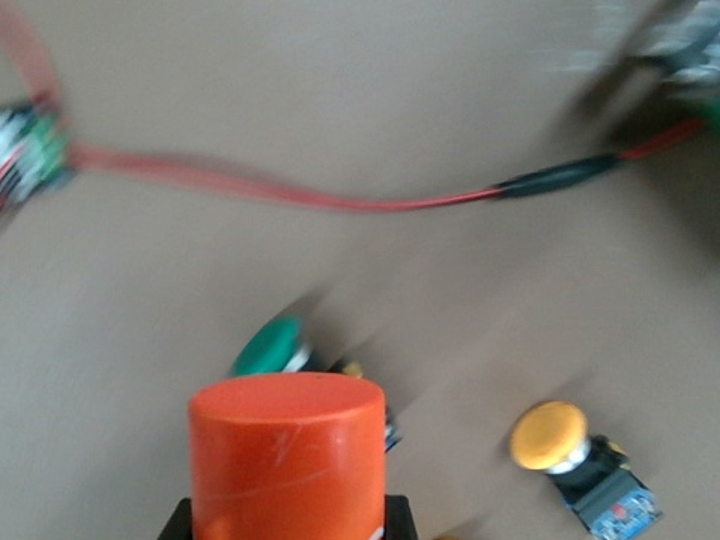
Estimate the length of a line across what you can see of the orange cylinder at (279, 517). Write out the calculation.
True size ≈ 4.2 cm
Opposite edges: (193, 517), (382, 517)
Size in the image = 382 − 193 = 189 px
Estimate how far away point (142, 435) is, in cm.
28.8
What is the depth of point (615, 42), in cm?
25.9
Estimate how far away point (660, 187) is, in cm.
27.7
